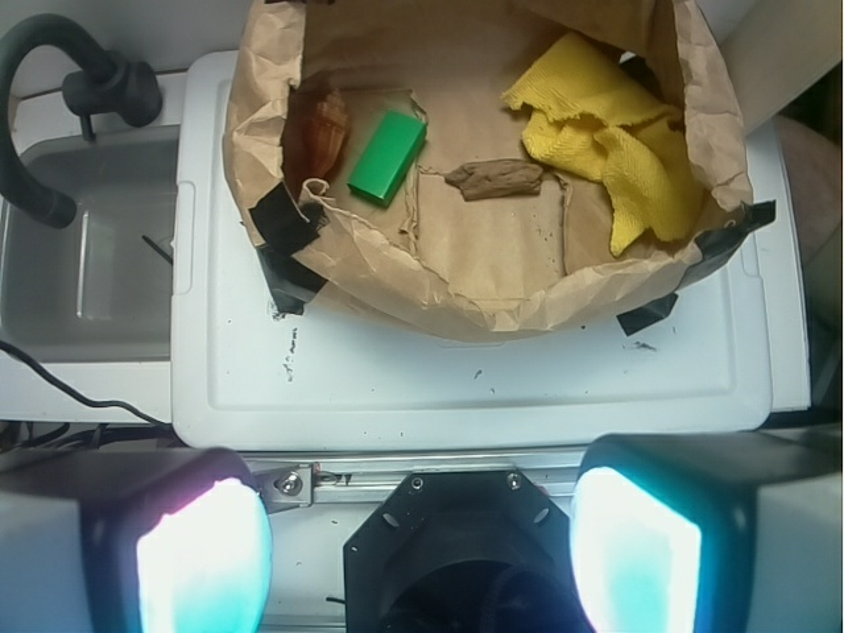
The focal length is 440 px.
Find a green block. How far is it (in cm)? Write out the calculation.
Location: (387, 154)
Edge pixels: (364, 197), (412, 115)
Size in the image = √((412 - 364)² + (197 - 115)²) = 95 px
Real size ≈ 6.5 cm
Distance from the camera = focal length × real size / size in the image = 440 × 6.5 / 95 = 30.1 cm
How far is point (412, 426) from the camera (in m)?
0.28
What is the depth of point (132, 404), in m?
0.30
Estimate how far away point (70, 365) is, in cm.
30.9
